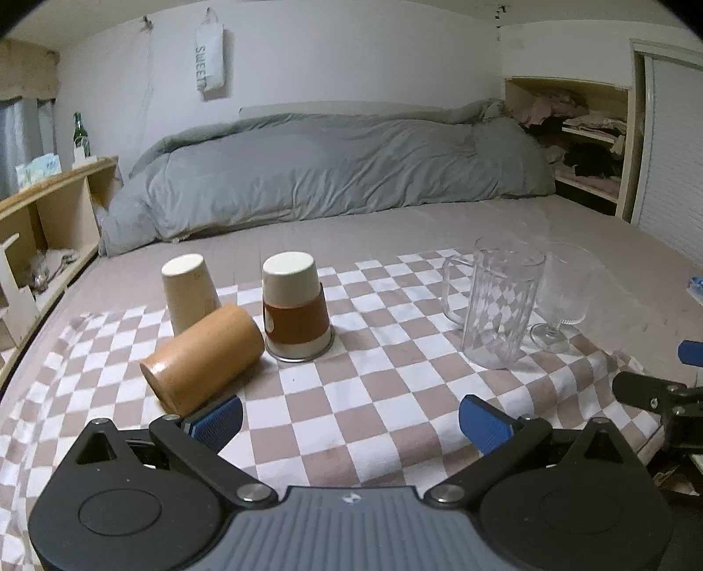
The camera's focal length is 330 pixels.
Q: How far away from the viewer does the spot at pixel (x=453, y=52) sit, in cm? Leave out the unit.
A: 116
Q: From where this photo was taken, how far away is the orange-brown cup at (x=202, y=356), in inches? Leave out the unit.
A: 11
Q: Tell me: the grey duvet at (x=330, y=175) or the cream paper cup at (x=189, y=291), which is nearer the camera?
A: cream paper cup
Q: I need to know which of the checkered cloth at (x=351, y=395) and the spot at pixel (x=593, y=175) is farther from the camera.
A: spot at pixel (x=593, y=175)
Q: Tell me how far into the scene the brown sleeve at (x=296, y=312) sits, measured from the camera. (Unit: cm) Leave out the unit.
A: 33
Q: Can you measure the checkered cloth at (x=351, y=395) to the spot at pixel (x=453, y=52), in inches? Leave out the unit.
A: 67
